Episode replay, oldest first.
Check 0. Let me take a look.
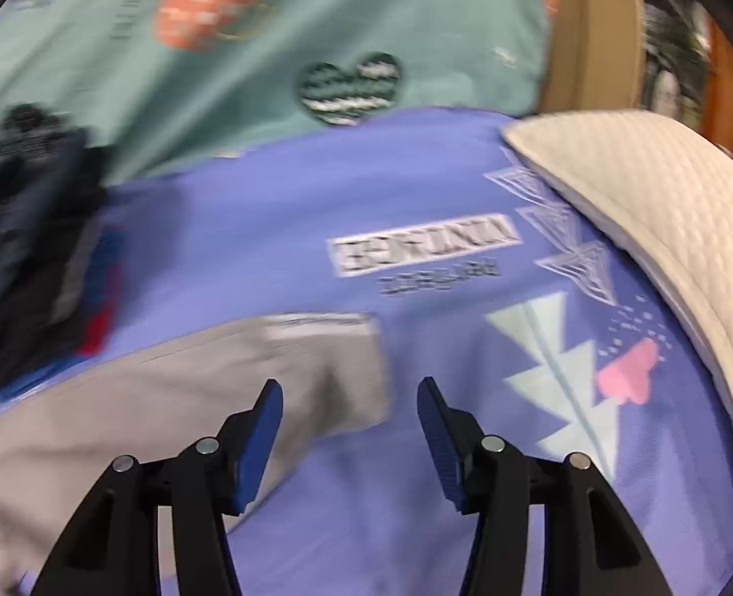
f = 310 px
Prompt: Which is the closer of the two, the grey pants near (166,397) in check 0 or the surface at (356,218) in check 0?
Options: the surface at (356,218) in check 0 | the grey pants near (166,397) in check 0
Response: the grey pants near (166,397) in check 0

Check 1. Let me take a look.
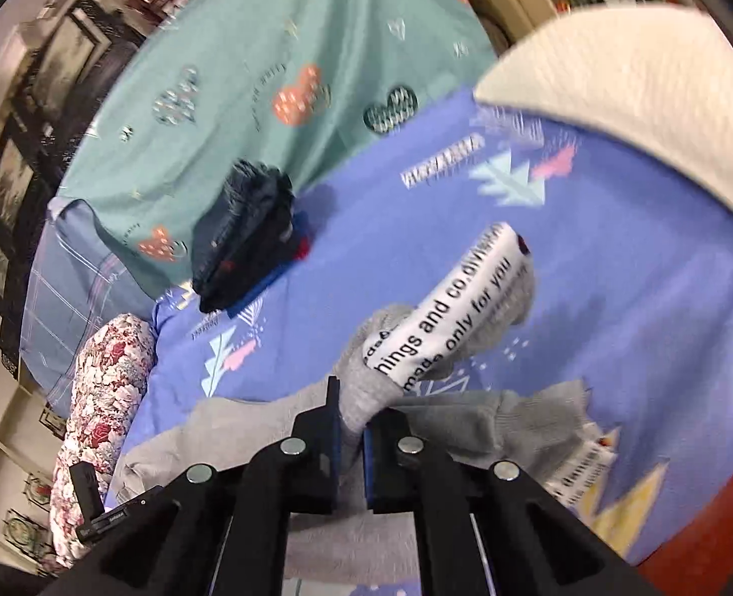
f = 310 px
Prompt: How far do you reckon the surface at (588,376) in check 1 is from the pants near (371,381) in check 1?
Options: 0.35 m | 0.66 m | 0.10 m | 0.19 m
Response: 0.19 m

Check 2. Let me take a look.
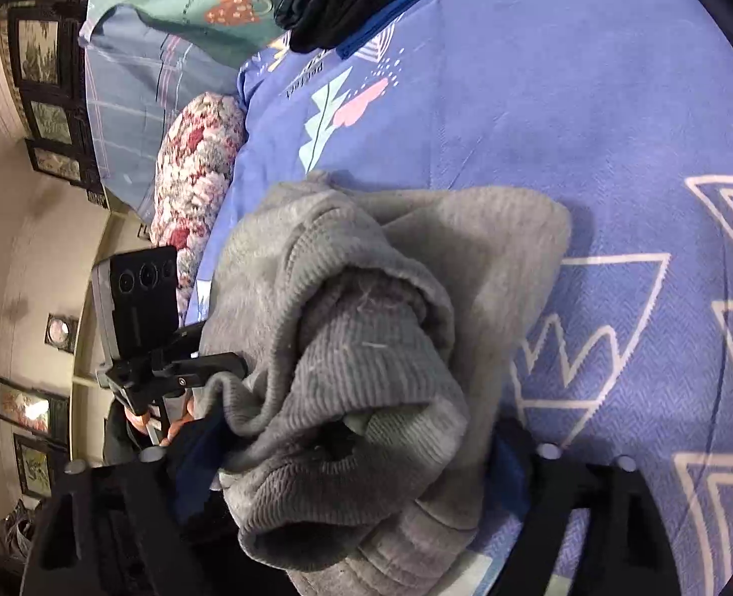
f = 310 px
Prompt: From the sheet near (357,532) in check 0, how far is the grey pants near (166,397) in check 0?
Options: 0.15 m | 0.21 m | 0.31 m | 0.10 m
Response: 0.15 m

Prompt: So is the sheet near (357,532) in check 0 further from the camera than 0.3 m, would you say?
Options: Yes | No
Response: No

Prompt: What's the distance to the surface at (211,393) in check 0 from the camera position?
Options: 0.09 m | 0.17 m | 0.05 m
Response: 0.17 m

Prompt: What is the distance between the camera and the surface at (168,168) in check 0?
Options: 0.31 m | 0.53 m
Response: 0.31 m

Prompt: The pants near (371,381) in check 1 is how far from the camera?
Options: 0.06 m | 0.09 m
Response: 0.09 m

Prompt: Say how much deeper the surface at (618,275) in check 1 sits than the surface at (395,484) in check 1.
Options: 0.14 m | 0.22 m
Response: 0.14 m

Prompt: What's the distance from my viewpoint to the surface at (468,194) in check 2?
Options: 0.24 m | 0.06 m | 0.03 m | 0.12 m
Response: 0.12 m

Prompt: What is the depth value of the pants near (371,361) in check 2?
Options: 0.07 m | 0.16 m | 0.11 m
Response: 0.07 m

